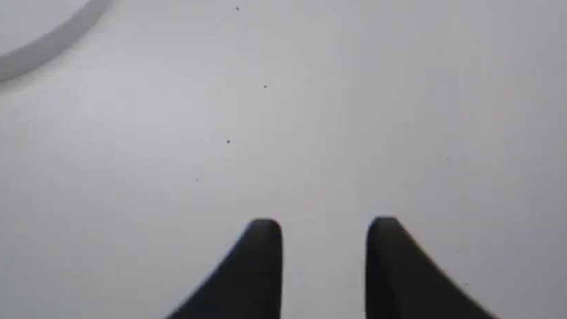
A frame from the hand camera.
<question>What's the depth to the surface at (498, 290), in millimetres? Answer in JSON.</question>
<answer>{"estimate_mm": 293}</answer>
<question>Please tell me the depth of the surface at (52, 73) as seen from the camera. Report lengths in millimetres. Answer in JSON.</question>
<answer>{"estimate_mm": 238}</answer>
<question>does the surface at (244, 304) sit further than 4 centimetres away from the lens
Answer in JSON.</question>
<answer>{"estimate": true}</answer>
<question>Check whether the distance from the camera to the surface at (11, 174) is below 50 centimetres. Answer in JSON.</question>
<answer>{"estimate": true}</answer>
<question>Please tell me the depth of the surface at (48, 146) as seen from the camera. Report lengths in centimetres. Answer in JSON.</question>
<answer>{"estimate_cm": 23.6}</answer>
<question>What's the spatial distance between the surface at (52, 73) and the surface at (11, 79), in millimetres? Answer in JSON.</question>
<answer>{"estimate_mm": 14}</answer>
